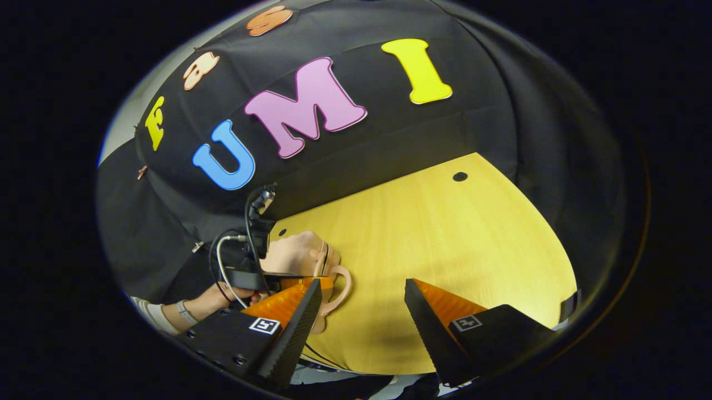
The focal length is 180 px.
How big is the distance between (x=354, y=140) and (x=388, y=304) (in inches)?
22.13

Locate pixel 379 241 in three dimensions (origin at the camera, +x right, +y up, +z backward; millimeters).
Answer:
(63, -124, -509)

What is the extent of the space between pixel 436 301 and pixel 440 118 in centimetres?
61.9

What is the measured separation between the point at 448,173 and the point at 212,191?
109.2 cm

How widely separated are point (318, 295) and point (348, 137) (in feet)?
1.82

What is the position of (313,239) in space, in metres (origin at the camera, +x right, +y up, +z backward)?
(-0.120, -0.106, -0.462)

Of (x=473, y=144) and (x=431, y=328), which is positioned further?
(x=473, y=144)

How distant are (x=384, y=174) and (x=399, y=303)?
51.9cm

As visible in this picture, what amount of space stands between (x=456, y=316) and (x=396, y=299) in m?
0.31

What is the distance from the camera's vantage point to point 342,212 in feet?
2.38

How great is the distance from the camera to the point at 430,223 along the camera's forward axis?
467mm

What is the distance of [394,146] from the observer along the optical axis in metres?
0.59

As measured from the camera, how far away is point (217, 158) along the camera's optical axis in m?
0.57

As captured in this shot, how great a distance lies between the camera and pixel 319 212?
2.706 feet

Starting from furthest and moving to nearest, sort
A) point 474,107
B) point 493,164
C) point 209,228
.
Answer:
point 209,228 > point 493,164 > point 474,107

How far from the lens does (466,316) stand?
0.227ft

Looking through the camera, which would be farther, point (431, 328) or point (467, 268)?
point (467, 268)

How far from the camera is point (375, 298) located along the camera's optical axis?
365 millimetres

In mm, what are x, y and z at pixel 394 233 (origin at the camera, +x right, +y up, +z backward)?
(109, -94, -507)

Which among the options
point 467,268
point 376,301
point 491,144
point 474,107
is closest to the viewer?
point 467,268

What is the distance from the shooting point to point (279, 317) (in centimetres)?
7.8

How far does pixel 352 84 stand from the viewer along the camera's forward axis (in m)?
0.42

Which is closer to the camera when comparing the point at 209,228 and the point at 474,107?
the point at 474,107
